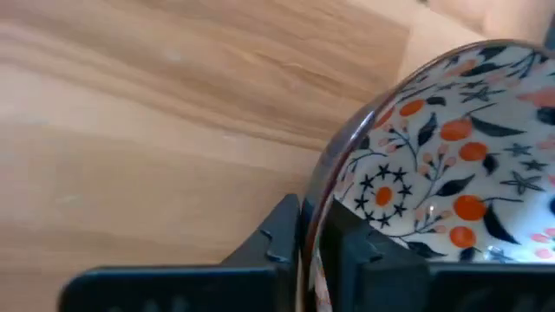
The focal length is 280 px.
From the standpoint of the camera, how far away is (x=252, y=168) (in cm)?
12.3

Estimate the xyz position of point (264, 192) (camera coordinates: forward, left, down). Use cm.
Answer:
(12.6, 0.8, 1.6)

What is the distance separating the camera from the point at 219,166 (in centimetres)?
11.9

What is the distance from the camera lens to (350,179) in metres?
0.12

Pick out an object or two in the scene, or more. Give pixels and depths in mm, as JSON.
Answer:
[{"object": "mini bowl", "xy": [434, 148], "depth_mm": 124}]

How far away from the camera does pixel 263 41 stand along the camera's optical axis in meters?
0.11

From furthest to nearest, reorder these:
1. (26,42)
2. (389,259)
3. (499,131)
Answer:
(499,131), (26,42), (389,259)

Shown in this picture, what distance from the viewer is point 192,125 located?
0.11 metres

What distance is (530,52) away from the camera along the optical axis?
89mm

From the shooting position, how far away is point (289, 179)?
128 mm

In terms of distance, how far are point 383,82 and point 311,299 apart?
0.328ft

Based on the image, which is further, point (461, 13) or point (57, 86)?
point (461, 13)

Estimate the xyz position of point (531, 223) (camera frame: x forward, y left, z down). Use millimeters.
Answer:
(123, -109, 29)

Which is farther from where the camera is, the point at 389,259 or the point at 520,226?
the point at 520,226

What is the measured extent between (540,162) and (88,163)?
0.18 meters

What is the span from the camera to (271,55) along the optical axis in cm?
11.5

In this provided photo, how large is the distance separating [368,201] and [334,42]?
7.1 centimetres

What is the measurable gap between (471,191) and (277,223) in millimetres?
101
